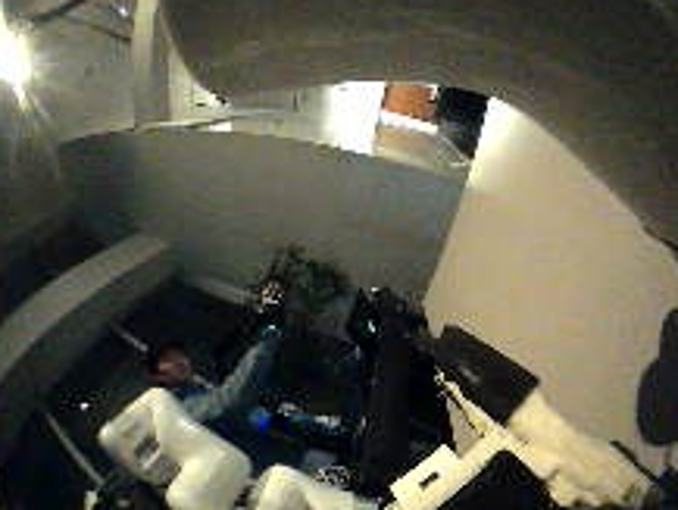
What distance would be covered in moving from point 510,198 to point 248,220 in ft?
7.408

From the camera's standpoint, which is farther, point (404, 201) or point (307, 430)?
point (404, 201)

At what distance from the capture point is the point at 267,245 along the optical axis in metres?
2.349

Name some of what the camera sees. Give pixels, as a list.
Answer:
- ceiling lamp [7, 54]

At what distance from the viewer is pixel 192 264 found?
2835mm

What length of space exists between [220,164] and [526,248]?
2.422 meters

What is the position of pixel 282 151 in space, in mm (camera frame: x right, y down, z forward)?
(-466, -851, 1872)

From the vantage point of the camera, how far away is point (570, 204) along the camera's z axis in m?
0.209

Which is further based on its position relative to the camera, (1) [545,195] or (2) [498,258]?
(2) [498,258]

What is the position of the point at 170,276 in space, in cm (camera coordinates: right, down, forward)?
(-231.4, 24.4, 285.8)

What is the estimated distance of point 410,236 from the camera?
6.234ft

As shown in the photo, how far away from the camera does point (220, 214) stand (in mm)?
2332

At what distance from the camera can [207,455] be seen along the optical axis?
25.5 cm

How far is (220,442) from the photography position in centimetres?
28.9

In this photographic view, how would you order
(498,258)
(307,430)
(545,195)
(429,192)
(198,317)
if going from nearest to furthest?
(545,195), (498,258), (307,430), (429,192), (198,317)

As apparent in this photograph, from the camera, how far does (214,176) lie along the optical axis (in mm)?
2152

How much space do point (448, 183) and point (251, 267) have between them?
210.1 centimetres

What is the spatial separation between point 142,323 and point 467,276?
3179 millimetres
